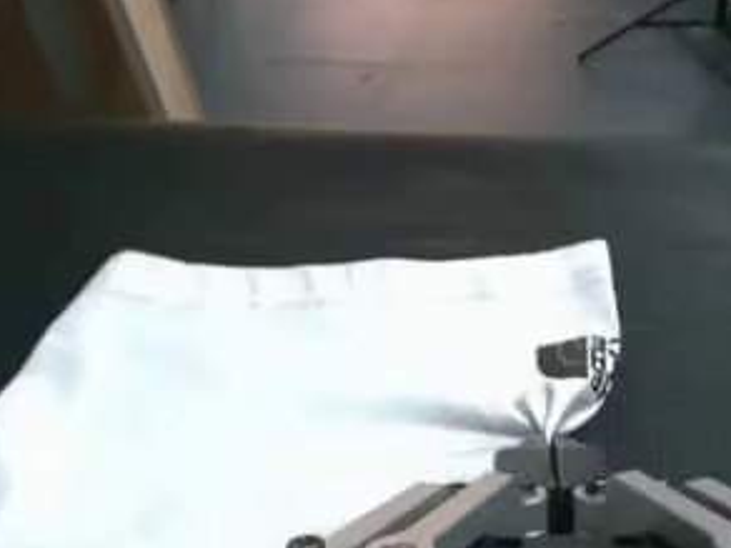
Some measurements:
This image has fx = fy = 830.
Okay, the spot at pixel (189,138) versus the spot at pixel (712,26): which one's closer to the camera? The spot at pixel (189,138) is closest.
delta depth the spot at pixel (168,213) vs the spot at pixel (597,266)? Around 68mm deeper.
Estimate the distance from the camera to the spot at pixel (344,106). I'd estimate 2181mm.
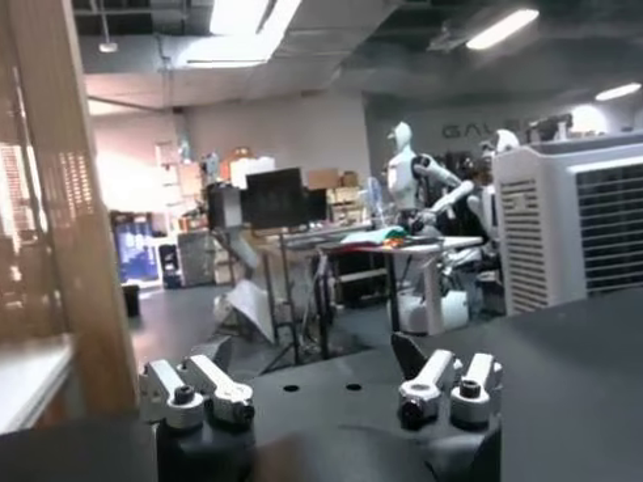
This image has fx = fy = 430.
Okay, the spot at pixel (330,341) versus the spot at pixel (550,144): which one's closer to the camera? The spot at pixel (550,144) is closest.
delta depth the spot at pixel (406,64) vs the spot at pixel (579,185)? Around 6066mm deeper.
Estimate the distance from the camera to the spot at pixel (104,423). I'd estimate 555mm.
